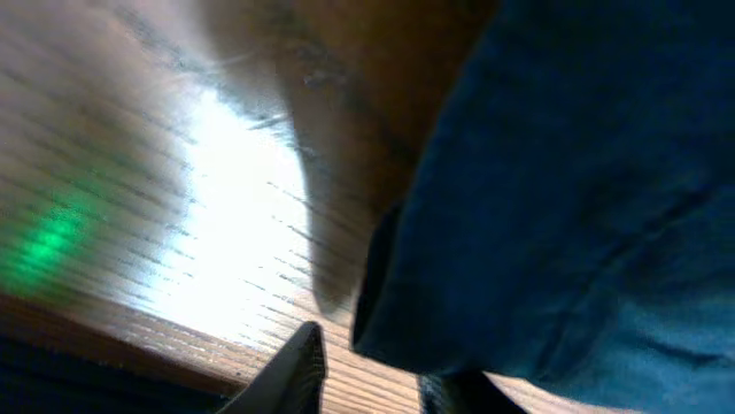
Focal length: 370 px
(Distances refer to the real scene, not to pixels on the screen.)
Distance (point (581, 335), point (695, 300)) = 24 mm
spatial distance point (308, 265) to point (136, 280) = 44 mm
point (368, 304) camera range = 76 mm
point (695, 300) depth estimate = 79 mm
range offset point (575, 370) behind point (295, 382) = 26 mm
